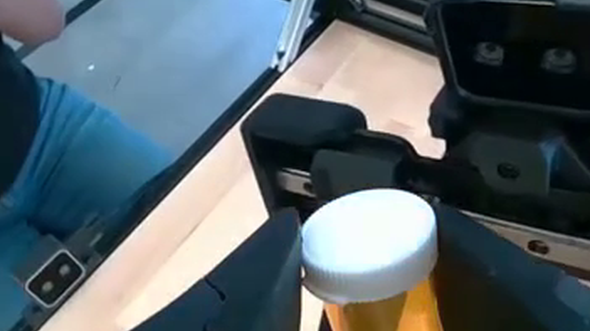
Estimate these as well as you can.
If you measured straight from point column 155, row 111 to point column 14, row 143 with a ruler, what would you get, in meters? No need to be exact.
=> about 0.95 m
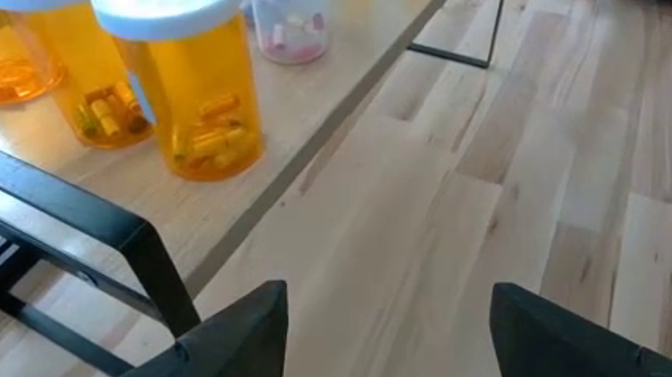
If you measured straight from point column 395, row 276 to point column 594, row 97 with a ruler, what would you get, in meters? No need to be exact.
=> about 0.27 m
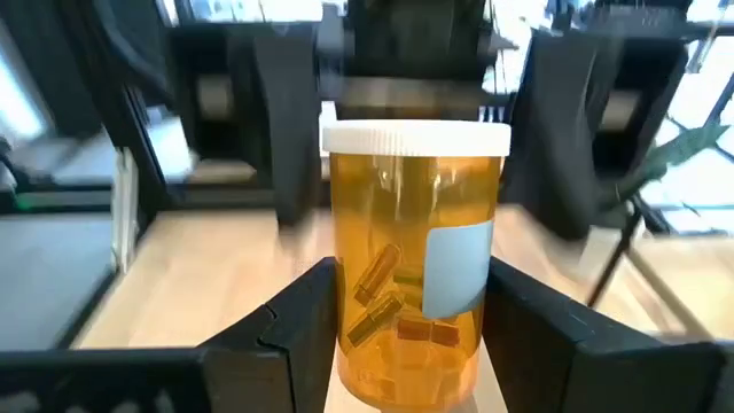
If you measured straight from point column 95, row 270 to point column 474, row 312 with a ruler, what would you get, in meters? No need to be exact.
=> about 0.54 m
